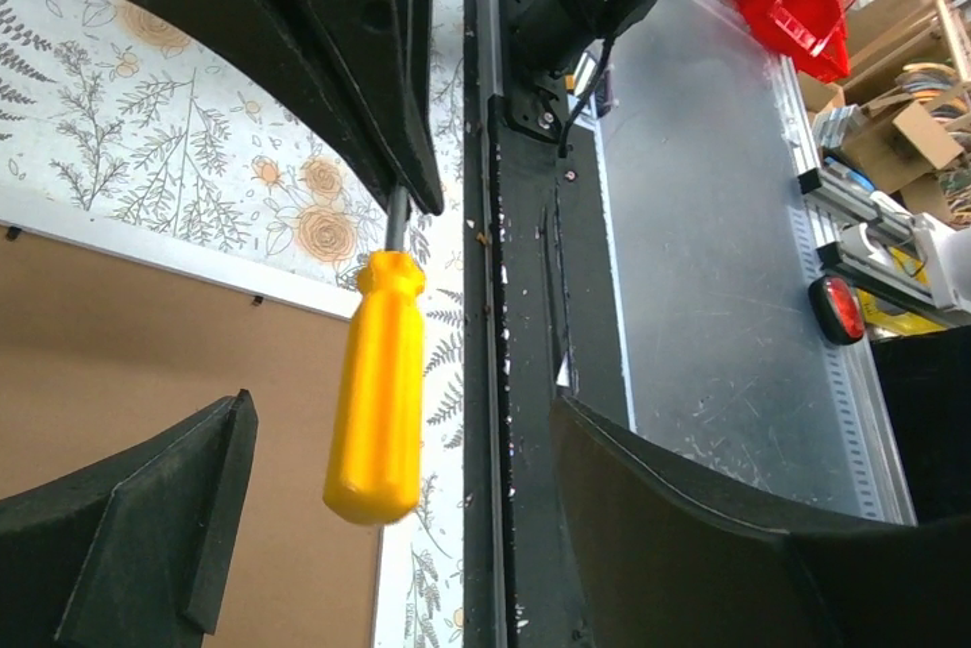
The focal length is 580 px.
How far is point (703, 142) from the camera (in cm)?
67.2
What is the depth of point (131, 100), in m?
0.342
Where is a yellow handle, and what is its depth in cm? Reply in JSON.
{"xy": [371, 496], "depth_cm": 10.0}
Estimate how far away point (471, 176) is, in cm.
46.8
